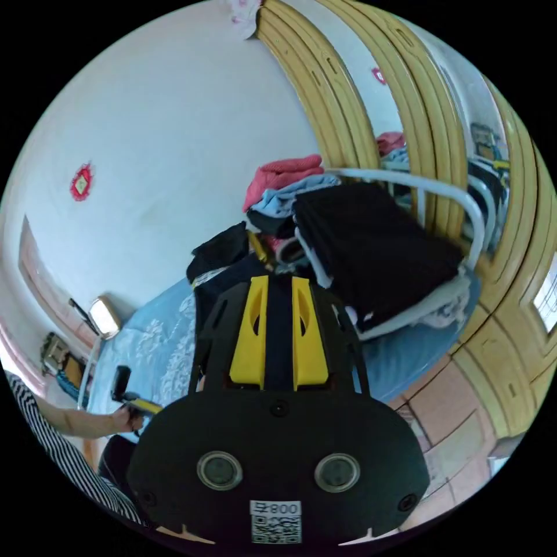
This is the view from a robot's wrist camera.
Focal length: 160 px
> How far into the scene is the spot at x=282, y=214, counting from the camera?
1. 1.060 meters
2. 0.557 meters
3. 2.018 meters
2. 0.557 meters
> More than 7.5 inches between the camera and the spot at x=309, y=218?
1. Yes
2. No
1. Yes
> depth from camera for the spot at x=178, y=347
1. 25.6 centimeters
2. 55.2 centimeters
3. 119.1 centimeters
2. 55.2 centimeters
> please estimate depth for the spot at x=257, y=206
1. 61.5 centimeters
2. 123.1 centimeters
1. 61.5 centimeters
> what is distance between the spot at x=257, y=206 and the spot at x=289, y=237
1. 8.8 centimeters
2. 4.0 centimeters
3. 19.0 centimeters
3. 19.0 centimeters
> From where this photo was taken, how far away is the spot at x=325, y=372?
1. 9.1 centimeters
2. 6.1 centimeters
2. 6.1 centimeters
